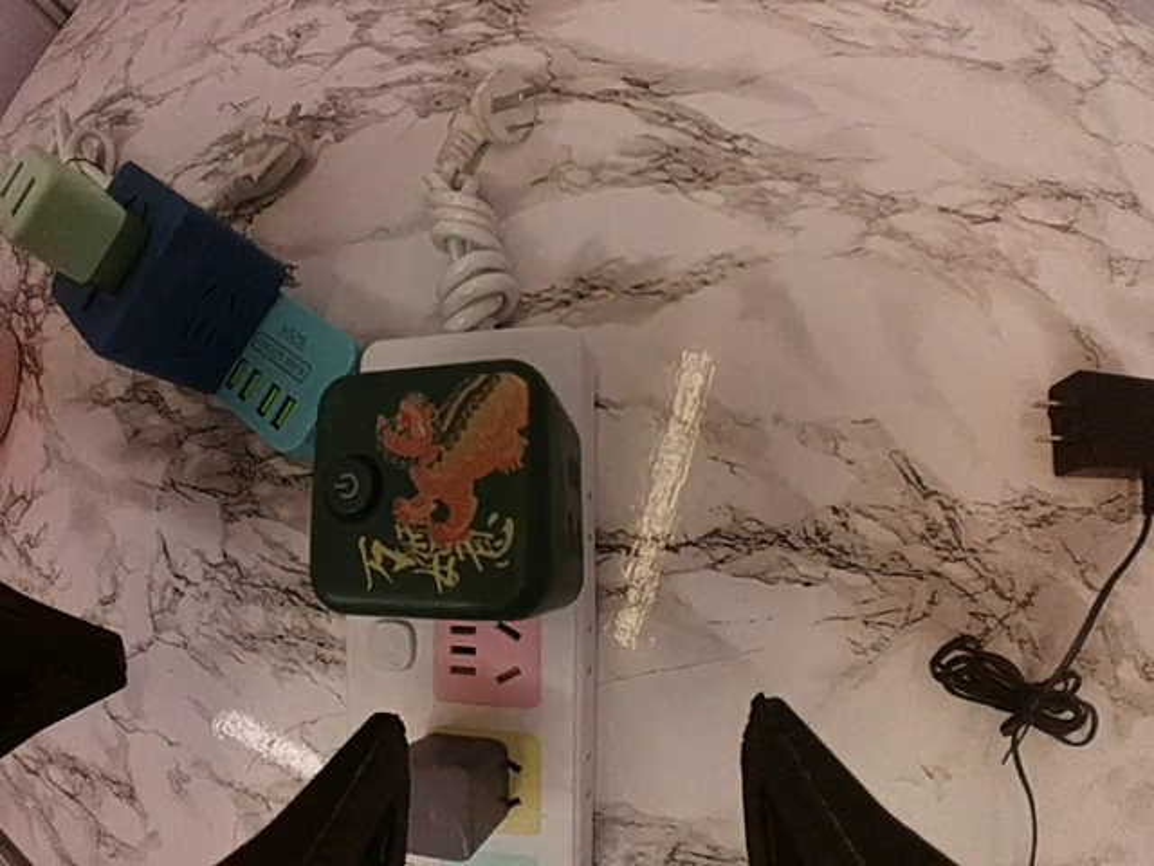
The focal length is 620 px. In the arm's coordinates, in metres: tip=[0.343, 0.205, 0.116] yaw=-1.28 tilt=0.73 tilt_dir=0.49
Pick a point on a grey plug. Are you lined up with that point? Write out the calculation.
Grey plug: at (455, 794)
Going straight down, the gripper lands at: (621, 666)
Error right in the picture ≈ -0.036 m
Error up in the picture ≈ -0.028 m
Picture right, in the arm's axes = (cos(yaw), sin(yaw)) = (cos(-1.28), sin(-1.28)) = (0.287, -0.958)
Picture up, in the arm's axes = (-sin(yaw), cos(yaw)) = (0.958, 0.287)
Move = error right × picture right + error up × picture up = -0.036 × (0.287, -0.958) + (-0.028) × (0.958, 0.287) = (-0.037, 0.026) m
Goal = tip + move = (0.343, 0.205) + (-0.037, 0.026) = (0.306, 0.231) m
Length of the move = √((-0.037)² + 0.026²) = 0.045 m
Lined up (within 0.02 m)? 0.045 ≥ 0.02, so no
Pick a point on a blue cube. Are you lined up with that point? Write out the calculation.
Blue cube: at (172, 280)
Going straight down, the gripper lands at: (621, 666)
Error right in the picture ≈ -0.135 m
Error up in the picture ≈ 0.118 m
Picture right, in the arm's axes = (cos(yaw), sin(yaw)) = (cos(-1.28), sin(-1.28)) = (0.287, -0.958)
Picture up, in the arm's axes = (-sin(yaw), cos(yaw)) = (0.958, 0.287)
Move = error right × picture right + error up × picture up = -0.135 × (0.287, -0.958) + 0.118 × (0.958, 0.287) = (0.074, 0.163) m
Goal = tip + move = (0.343, 0.205) + (0.074, 0.163) = (0.417, 0.368) m
Length of the move = √(0.074² + 0.163²) = 0.179 m
Lined up (within 0.02 m)? 0.179 ≥ 0.02, so no
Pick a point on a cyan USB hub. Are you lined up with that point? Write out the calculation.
Cyan USB hub: at (291, 388)
Going straight down, the gripper lands at: (621, 666)
Error right in the picture ≈ -0.114 m
Error up in the picture ≈ 0.095 m
Picture right, in the arm's axes = (cos(yaw), sin(yaw)) = (cos(-1.28), sin(-1.28)) = (0.287, -0.958)
Picture up, in the arm's axes = (-sin(yaw), cos(yaw)) = (0.958, 0.287)
Move = error right × picture right + error up × picture up = -0.114 × (0.287, -0.958) + 0.095 × (0.958, 0.287) = (0.058, 0.136) m
Goal = tip + move = (0.343, 0.205) + (0.058, 0.136) = (0.401, 0.341) m
Length of the move = √(0.058² + 0.136²) = 0.148 m
Lined up (within 0.02 m)? 0.148 ≥ 0.02, so no
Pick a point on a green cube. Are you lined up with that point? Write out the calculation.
Green cube: at (448, 488)
Going straight down, the gripper lands at: (621, 666)
Error right in the picture ≈ -0.028 m
Error up in the picture ≈ 0.047 m
Picture right, in the arm's axes = (cos(yaw), sin(yaw)) = (cos(-1.28), sin(-1.28)) = (0.287, -0.958)
Picture up, in the arm's axes = (-sin(yaw), cos(yaw)) = (0.958, 0.287)
Move = error right × picture right + error up × picture up = -0.028 × (0.287, -0.958) + 0.047 × (0.958, 0.287) = (0.037, 0.040) m
Goal = tip + move = (0.343, 0.205) + (0.037, 0.040) = (0.380, 0.245) m
Length of the move = √(0.037² + 0.040²) = 0.054 m
Lined up (within 0.02 m)? 0.054 ≥ 0.02, so no
